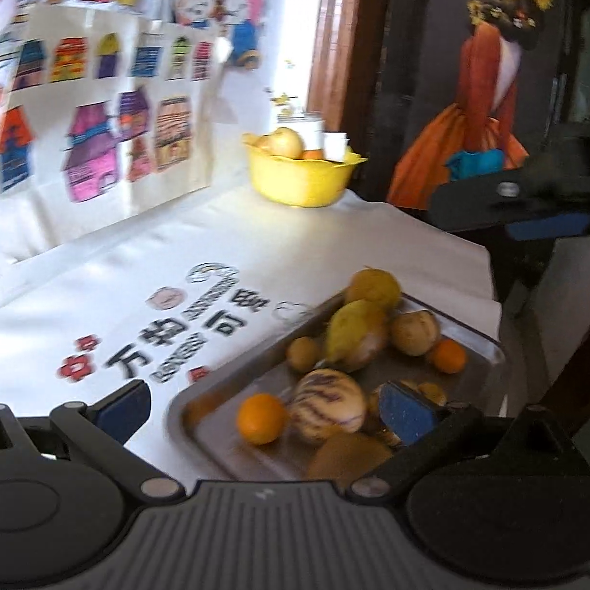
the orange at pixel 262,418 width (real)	36 millimeters.
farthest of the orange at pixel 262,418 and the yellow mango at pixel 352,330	The yellow mango.
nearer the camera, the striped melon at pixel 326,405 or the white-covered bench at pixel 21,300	The striped melon.
